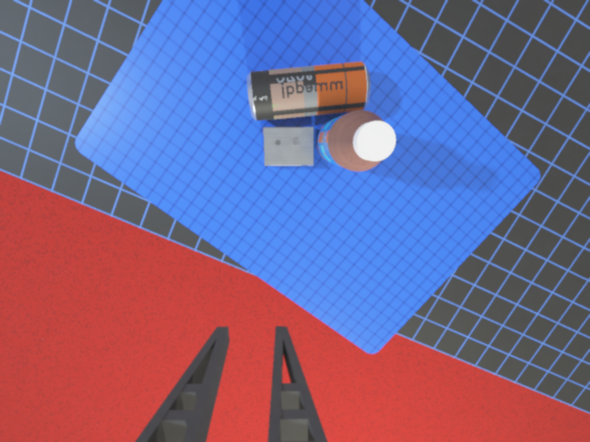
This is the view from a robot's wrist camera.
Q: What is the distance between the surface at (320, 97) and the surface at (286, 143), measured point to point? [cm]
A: 6.8
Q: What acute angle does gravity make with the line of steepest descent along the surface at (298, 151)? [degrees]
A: 90
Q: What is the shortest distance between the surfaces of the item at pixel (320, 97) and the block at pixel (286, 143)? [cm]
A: 0.8
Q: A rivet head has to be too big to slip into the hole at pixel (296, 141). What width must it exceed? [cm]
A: 1.0
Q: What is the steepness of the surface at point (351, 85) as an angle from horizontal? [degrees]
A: 2
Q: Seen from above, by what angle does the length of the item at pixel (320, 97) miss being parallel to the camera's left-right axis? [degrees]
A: 5
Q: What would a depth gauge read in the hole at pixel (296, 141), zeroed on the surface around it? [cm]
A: 0.6
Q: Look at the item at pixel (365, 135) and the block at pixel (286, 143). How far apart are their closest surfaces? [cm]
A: 0.5
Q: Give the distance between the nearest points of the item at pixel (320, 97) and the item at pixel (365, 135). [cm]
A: 0.5
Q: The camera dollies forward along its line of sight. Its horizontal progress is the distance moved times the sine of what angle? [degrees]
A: 14
